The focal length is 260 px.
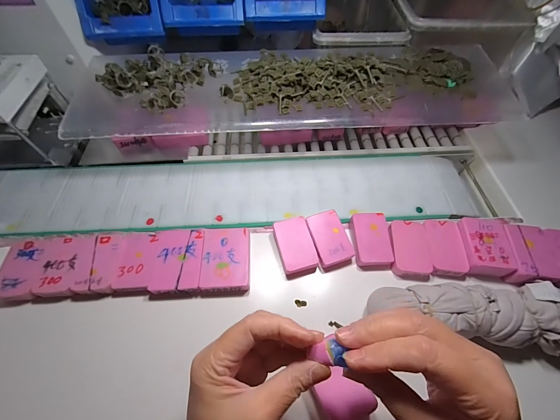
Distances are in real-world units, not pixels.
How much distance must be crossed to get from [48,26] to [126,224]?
322mm

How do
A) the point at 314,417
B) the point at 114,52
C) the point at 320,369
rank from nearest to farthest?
the point at 320,369 < the point at 314,417 < the point at 114,52

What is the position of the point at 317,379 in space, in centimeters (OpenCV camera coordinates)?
(2.5, 11.4, 17.7)

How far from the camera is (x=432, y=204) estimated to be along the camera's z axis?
1.238 ft

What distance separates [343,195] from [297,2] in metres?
0.302

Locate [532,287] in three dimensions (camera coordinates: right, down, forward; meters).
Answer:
(0.271, 0.083, 0.280)

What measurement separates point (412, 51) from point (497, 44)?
16.3 cm

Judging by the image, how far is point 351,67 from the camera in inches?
14.00

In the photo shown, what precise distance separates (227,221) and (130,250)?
0.412 feet

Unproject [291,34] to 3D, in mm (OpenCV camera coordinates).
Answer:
(24, -376, 559)

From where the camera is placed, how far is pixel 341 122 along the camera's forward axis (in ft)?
1.137

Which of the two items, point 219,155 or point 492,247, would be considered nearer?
point 492,247

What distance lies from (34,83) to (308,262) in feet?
1.578

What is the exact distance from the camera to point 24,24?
38.1 centimetres

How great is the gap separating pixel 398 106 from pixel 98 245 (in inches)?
17.07

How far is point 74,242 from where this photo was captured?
13.25 inches

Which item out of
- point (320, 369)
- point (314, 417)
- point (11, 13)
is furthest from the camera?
point (11, 13)

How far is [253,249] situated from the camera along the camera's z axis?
1.155ft

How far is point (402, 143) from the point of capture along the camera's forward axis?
0.464 m

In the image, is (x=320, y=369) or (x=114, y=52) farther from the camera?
(x=114, y=52)

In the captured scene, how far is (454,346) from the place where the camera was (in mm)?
154

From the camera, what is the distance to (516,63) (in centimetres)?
45.9

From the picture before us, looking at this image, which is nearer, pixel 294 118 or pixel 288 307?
pixel 288 307
